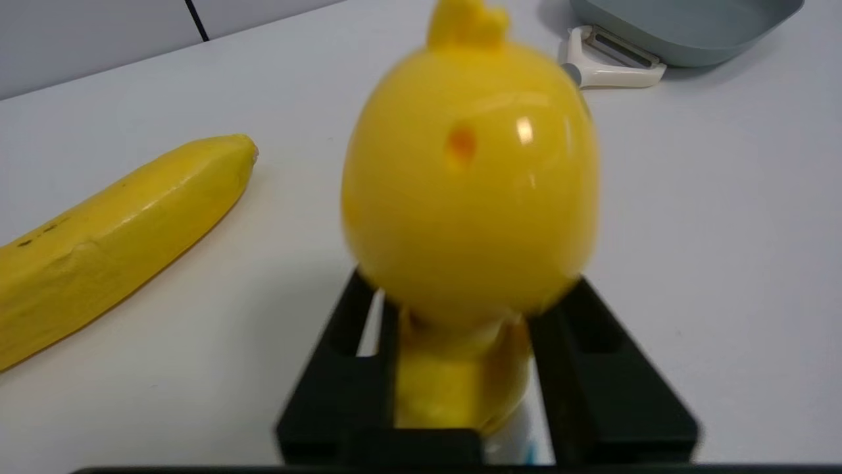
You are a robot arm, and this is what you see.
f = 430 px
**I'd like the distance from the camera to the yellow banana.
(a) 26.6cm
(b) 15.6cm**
b

